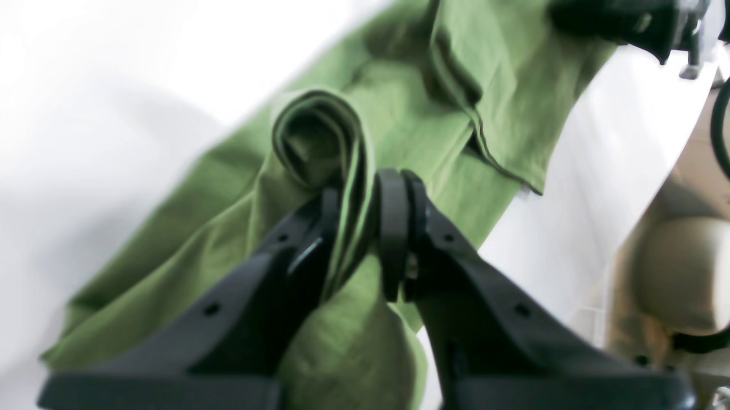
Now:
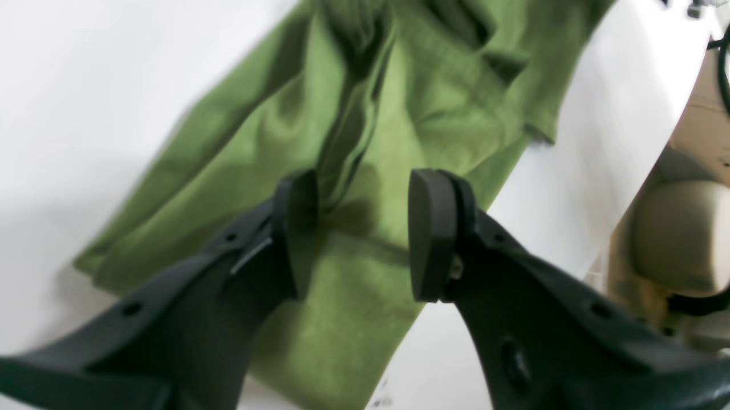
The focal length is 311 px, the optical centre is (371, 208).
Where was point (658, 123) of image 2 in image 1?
[653, 169]
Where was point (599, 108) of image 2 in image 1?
[590, 155]
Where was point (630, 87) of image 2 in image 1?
[623, 135]
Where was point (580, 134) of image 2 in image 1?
[570, 180]
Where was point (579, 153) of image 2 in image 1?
[570, 199]
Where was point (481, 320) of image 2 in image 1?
on the gripper
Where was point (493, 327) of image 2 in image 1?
on the gripper
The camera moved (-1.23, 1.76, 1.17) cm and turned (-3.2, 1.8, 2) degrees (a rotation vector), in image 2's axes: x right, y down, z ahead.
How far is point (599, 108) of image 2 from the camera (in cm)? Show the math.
Match in image 1: (590, 155)
Lens distortion: small
Corrected for the turn = (590, 155) rotated by (3.2, -1.8, -2) degrees = (576, 131)
Parallax in x = 576 − 599 = -23 px
Pixels from centre = 576 − 371 = 205 px
Depth = (focal length × move right − pixels from centre × move ahead) / parallax = (311 × (-1.23) − 205 × 1.17) / (-23) = (-382.53 − 239.85) / (-23) = -622.38 / (-23) = 27.1 cm
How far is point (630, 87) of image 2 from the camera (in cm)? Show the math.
Match in image 1: (623, 135)
Lens distortion: small
Corrected for the turn = (623, 135) rotated by (3.2, -1.8, -2) degrees = (608, 110)
Parallax in y = 110 − 87 = 23 px
Pixels from centre = 110 − 208 = -98 px
Depth = (focal length × move down − pixels from centre × move ahead) / parallax = (311 × 1.76 − (-98) × 1.17) / 23 = (547.36 − (-114.66)) / 23 = 662.02 / 23 = 28.8 cm
